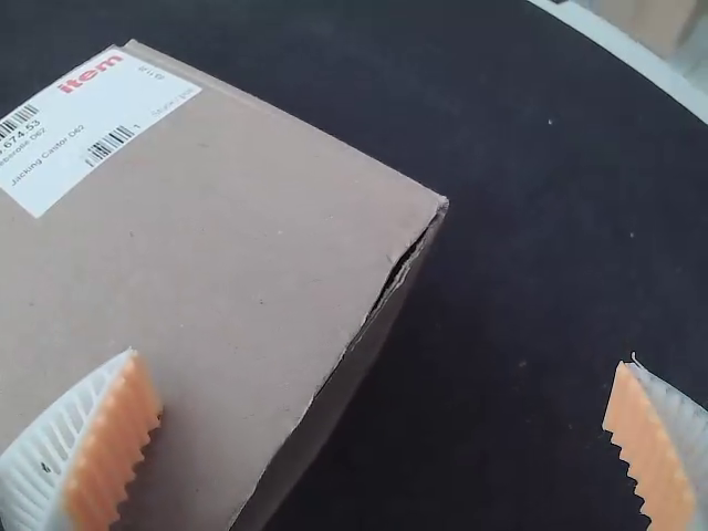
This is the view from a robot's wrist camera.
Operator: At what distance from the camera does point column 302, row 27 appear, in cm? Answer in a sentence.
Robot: The camera depth at point column 302, row 27 is 38.3 cm.
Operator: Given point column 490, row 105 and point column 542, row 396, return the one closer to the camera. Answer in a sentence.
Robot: Between point column 542, row 396 and point column 490, row 105, the nearer to the camera turns out to be point column 542, row 396.
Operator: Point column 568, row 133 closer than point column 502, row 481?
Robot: nope
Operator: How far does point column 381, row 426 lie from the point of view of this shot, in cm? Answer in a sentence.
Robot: The distance from the camera to point column 381, row 426 comes out to 21.9 cm.
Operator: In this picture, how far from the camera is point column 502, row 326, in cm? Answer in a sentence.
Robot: In camera coordinates, point column 502, row 326 has a depth of 26.3 cm.
